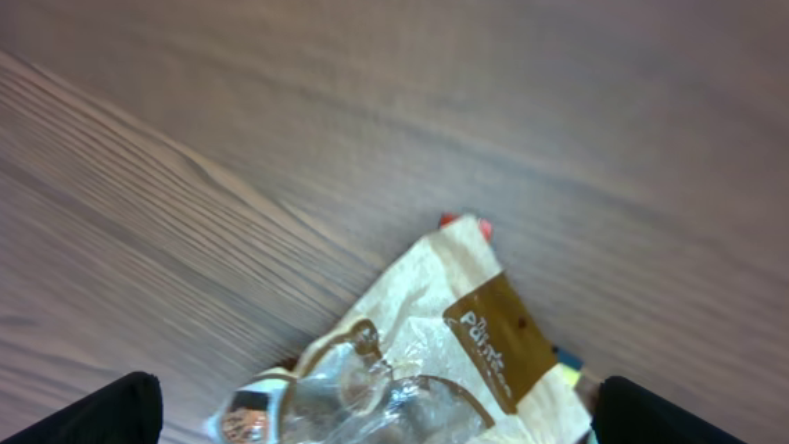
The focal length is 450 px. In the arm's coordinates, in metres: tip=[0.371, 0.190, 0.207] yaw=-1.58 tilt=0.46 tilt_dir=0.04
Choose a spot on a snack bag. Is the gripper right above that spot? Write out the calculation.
Snack bag: at (427, 379)
Going straight down, the gripper lands at: (389, 298)
Offset right in the image: about 0.023 m
Offset up in the image: about -0.049 m
Image right, in the arm's axes = (cos(yaw), sin(yaw)) = (cos(-1.58), sin(-1.58)) = (-0.009, -1.000)
Image up, in the arm's axes = (-sin(yaw), cos(yaw)) = (1.000, -0.009)
Move = offset right * image right + offset up * image up = 0.023 * (-0.009, -1.000) + (-0.049) * (1.000, -0.009) = (-0.049, -0.023) m
Target = tip + move = (0.371, 0.190) + (-0.049, -0.023) = (0.322, 0.167) m
Distance to move = sqrt((-0.049)^2 + (-0.023)^2) = 0.054 m
Lined up (within 0.02 m)? 0.054 >= 0.02, so no
